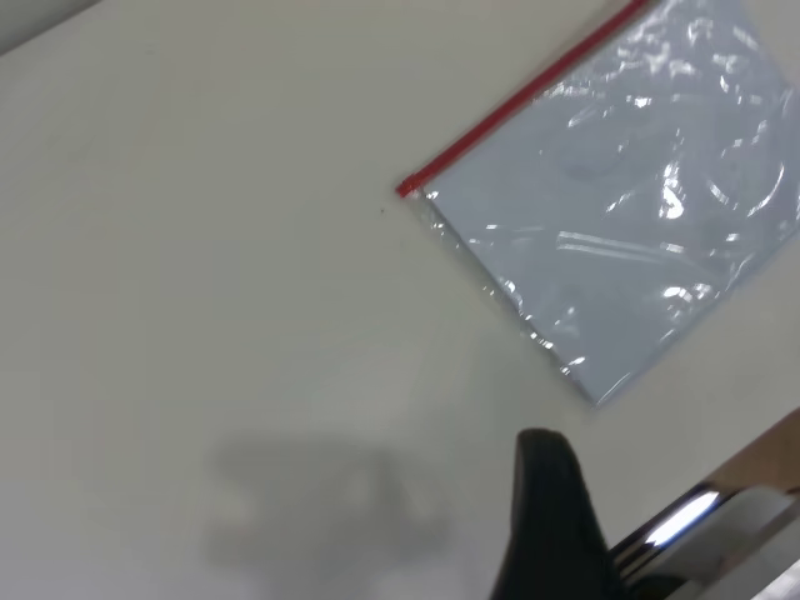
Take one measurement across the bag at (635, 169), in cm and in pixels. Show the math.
Actual span: about 22.8 cm
Opposite edges: (547, 72), (738, 282)
Span in pixels = sqrt((738 - 547)^2 + (282 - 72)^2) = 284 px
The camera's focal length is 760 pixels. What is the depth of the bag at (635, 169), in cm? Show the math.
Distance = focal length * actual span / span in pixels = 760 * 22.8 / 284 = 61.0 cm
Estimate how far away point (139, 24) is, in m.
0.610
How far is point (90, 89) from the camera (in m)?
0.597
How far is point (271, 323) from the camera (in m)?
0.582
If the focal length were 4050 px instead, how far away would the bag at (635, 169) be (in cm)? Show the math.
Distance = focal length * actual span / span in pixels = 4050 * 22.8 / 284 = 325.1 cm
